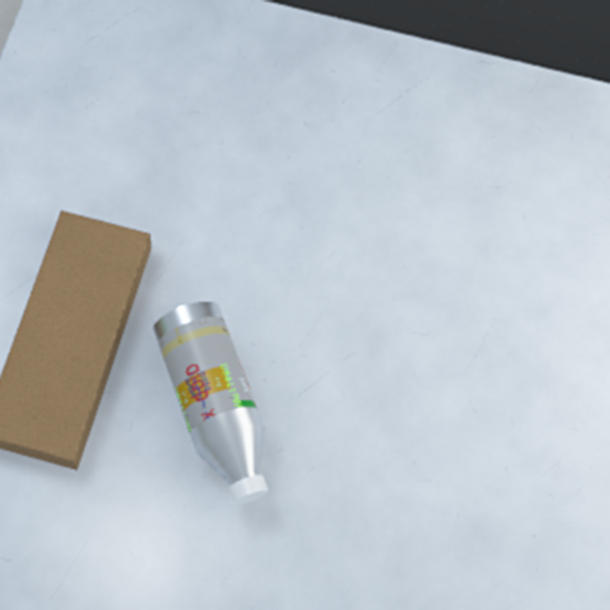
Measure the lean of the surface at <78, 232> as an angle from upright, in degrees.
Approximately 90 deg
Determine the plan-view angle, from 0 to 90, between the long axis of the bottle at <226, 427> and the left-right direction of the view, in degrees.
Approximately 70 deg
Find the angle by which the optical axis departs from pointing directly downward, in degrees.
Approximately 22 deg
